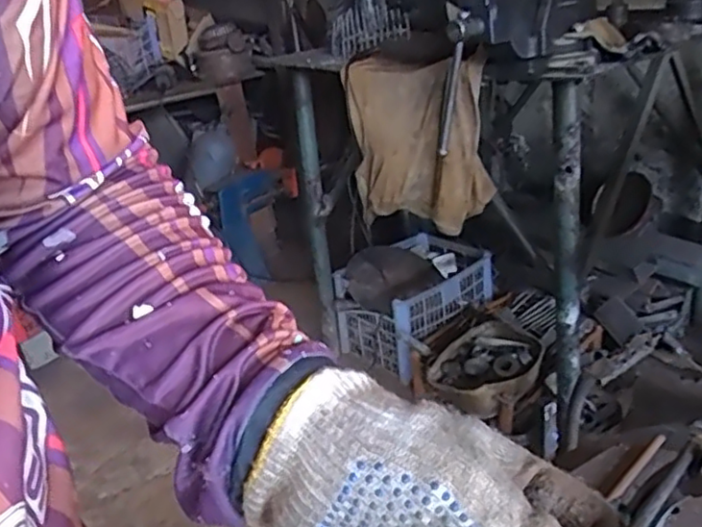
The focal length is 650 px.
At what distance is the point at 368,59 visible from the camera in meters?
1.44

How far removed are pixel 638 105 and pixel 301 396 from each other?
1.95 m

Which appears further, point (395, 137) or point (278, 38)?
point (278, 38)

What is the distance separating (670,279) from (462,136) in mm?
1007

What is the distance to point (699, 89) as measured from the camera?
1821 millimetres

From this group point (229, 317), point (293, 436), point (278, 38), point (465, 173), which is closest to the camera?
point (293, 436)

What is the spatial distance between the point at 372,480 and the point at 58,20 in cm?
22.0

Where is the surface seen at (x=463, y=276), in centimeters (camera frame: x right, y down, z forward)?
(34.9, 4.0, 202.7)

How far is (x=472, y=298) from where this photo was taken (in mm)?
1991

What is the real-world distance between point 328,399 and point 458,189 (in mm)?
1116

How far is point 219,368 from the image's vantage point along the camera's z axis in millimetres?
275

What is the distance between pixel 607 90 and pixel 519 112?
0.38 meters

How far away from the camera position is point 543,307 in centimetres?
191.5

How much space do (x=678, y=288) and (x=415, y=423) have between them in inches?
75.23

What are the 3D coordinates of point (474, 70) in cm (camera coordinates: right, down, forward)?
(23.2, -36.1, 122.4)

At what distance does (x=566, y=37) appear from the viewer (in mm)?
1166

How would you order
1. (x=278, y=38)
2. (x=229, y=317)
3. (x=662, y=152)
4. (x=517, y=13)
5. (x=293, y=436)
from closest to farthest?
(x=293, y=436)
(x=229, y=317)
(x=517, y=13)
(x=662, y=152)
(x=278, y=38)

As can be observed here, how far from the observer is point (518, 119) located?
2388 mm

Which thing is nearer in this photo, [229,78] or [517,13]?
[517,13]

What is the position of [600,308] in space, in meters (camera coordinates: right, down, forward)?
(0.717, 0.128, 1.876)

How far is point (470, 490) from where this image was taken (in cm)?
22.3

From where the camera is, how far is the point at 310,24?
7.696 feet

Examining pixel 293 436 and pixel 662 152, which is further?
pixel 662 152
